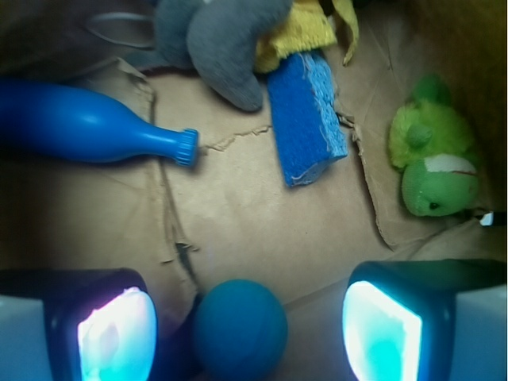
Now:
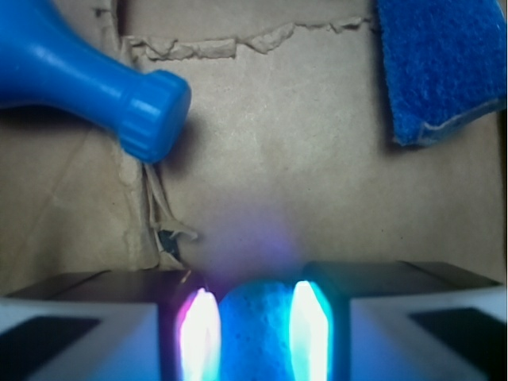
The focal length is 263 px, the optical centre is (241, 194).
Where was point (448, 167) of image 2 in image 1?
[326, 192]
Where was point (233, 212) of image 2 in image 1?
[215, 229]
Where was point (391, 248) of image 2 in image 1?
[300, 238]
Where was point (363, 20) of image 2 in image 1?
[268, 126]
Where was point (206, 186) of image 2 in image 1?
[201, 218]
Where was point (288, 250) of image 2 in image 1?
[245, 245]
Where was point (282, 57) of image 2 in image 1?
[230, 151]
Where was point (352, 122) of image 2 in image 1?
[269, 178]
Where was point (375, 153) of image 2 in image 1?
[283, 191]
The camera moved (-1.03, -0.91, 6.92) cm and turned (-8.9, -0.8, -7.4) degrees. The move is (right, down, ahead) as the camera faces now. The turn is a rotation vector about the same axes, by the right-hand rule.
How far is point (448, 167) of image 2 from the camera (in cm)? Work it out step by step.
In image 1: (326, 192)
Lens distortion: too large to triangulate
Estimated depth ≈ 7.2 cm
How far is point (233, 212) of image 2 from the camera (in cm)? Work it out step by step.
In image 1: (215, 229)
Lens distortion: small
Corrected for the turn = (215, 229) rotated by (8.9, 0.8, 7.4) degrees = (217, 185)
Parallax in y = 185 − 212 = -27 px
Pixels from centre = 185 − 194 = -9 px
Depth = (focal length × move down − pixels from centre × move ahead) / parallax = (263 × (-0.91) − (-9) × 6.92) / (-27) = (-239.33 − (-62.28)) / (-27) = -177.05 / (-27) = 6.6 cm
